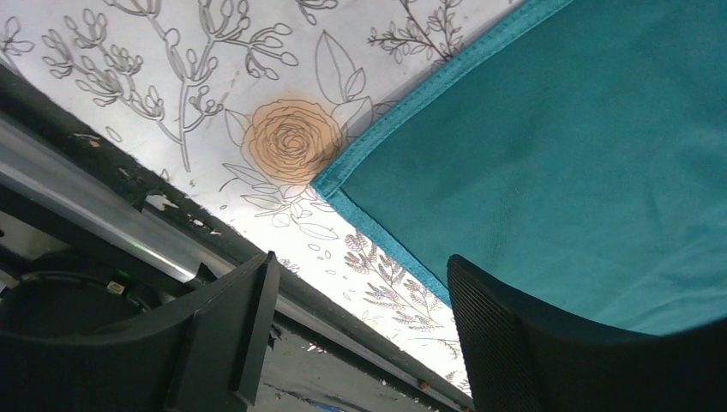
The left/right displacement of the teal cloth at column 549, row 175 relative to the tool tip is 85 millimetres right.
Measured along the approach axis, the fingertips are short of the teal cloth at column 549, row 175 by 37 millimetres.
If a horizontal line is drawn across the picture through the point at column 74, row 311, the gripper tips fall above it.
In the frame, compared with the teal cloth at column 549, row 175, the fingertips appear lower.
